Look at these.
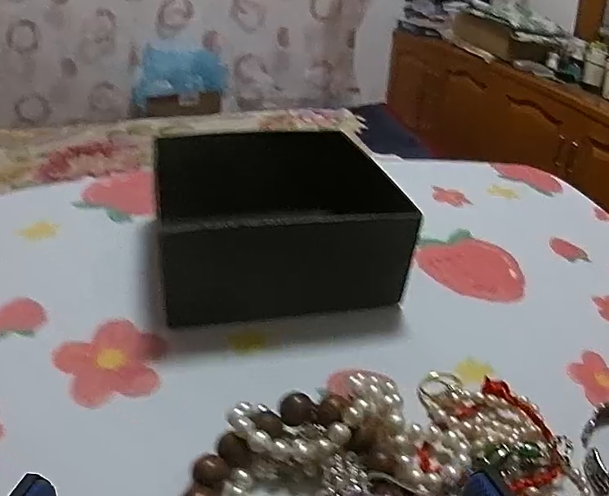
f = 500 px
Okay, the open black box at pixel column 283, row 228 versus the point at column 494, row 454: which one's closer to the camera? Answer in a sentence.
Out of the open black box at pixel column 283, row 228 and the point at column 494, row 454, closest to the camera is the point at column 494, row 454.

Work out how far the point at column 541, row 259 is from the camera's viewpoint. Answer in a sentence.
The picture puts the point at column 541, row 259 at a depth of 34.2 cm.

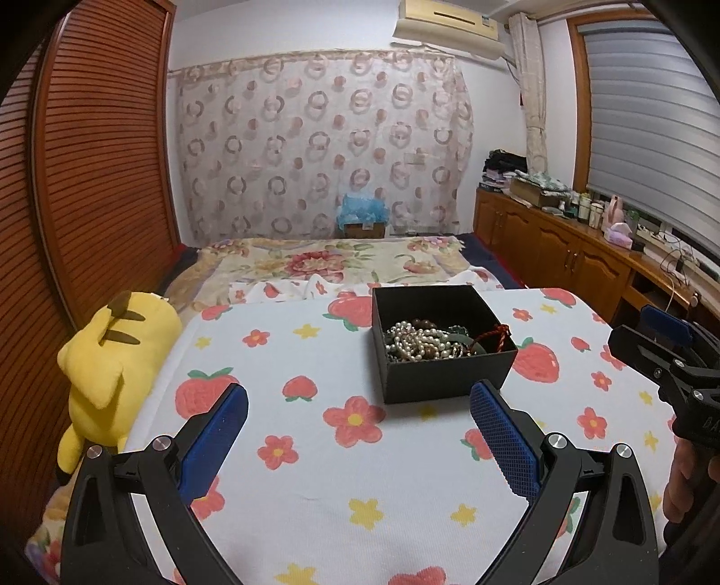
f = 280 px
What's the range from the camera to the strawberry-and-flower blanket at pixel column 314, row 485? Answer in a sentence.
The scene depth at the strawberry-and-flower blanket at pixel column 314, row 485 is 18.2 cm.

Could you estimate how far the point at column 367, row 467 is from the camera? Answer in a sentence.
The point at column 367, row 467 is at a depth of 19.7 cm.

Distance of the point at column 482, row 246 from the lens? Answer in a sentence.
The point at column 482, row 246 appears at a camera distance of 136.3 cm.

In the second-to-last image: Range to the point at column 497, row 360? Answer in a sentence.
The distance from the camera to the point at column 497, row 360 is 24.5 cm.

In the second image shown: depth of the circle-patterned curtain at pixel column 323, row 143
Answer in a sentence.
The picture puts the circle-patterned curtain at pixel column 323, row 143 at a depth of 177.1 cm.

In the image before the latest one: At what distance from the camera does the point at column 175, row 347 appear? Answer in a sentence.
The point at column 175, row 347 has a depth from the camera of 23.0 cm.

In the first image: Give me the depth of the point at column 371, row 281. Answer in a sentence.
Measured from the camera, the point at column 371, row 281 is 25.8 cm away.

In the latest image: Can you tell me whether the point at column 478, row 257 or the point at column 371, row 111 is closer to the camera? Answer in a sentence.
In the depth comparison of the point at column 478, row 257 and the point at column 371, row 111, the closer one is the point at column 478, row 257.

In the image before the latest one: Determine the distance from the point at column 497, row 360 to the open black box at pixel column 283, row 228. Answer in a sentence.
The direct distance between the point at column 497, row 360 and the open black box at pixel column 283, row 228 works out to 13.0 cm.

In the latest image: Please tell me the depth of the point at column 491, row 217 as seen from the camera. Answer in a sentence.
Along the camera's viewing axis, the point at column 491, row 217 is 195.8 cm out.

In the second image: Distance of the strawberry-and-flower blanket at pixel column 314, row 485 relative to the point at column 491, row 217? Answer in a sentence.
A string stretched from the point at column 491, row 217 to the strawberry-and-flower blanket at pixel column 314, row 485 would measure 224.9 cm.

